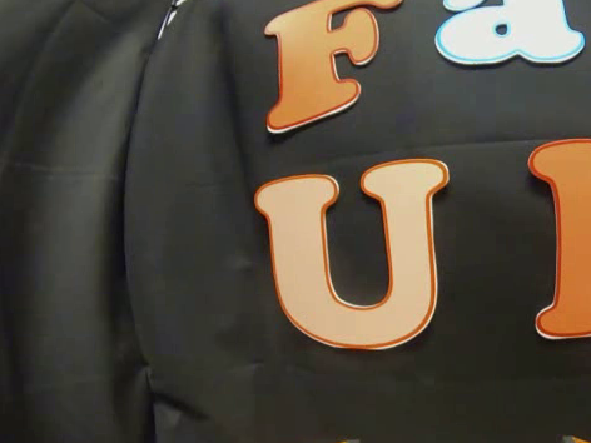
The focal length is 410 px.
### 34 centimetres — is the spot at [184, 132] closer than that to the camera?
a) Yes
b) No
b

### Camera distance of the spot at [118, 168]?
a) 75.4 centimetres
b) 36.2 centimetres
a

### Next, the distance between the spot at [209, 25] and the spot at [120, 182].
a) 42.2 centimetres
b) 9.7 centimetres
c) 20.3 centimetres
a

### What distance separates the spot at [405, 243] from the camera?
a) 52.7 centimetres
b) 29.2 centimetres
a

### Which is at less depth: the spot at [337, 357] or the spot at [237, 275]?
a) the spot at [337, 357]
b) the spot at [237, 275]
a

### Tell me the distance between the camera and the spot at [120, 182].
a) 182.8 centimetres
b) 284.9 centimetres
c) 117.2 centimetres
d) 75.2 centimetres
d

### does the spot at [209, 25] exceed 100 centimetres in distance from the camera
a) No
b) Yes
a

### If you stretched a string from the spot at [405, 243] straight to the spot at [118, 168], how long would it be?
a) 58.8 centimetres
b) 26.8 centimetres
a

